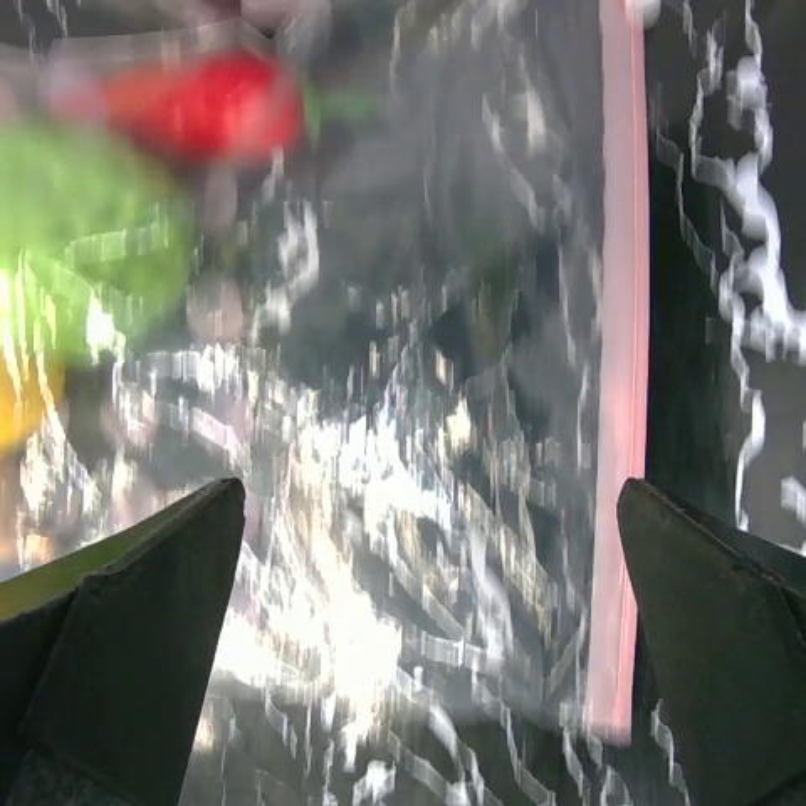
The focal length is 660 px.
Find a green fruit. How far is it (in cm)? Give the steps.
Pixel: (57, 234)
Endpoints: (25, 345), (91, 131)
Apparent span = sqrt((91 - 25)^2 + (345 - 131)^2) = 224 px
Physical span: about 6.7 cm
Distance = focal length * physical span / apparent span = 660 * 6.7 / 224 = 19.7 cm
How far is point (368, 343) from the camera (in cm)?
23.6
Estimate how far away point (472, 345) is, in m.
0.229
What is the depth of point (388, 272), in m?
0.230
